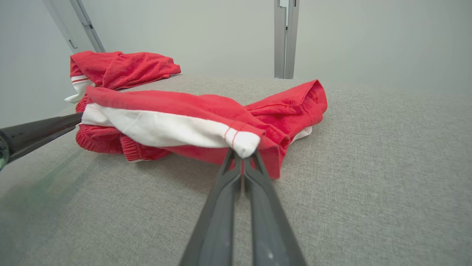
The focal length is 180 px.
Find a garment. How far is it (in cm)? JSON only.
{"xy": [145, 125], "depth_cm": 13.6}
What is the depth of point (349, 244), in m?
0.131
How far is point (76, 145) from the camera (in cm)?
27.8
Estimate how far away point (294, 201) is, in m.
0.161
